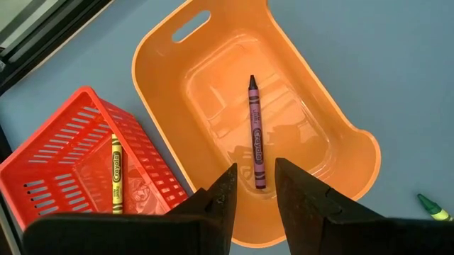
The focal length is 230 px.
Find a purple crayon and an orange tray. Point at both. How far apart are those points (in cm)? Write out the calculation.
Purple crayon: pixel (253, 134), depth ≈ 18.8 cm
Orange tray: pixel (311, 92), depth ≈ 16.4 cm
Gap across the image ≈ 5.0 cm
Depth gap = 18.8 - 16.4 = 2.4 cm
Total distance = √(gap across the image² + depth gap²) = √(5.0² + 2.4²) = 5.5 cm
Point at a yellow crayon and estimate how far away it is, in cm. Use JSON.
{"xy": [114, 170], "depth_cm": 21.9}
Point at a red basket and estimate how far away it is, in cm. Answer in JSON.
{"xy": [64, 148], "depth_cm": 20.9}
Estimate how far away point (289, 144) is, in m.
0.19
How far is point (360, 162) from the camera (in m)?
0.14
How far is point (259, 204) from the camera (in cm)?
18.6
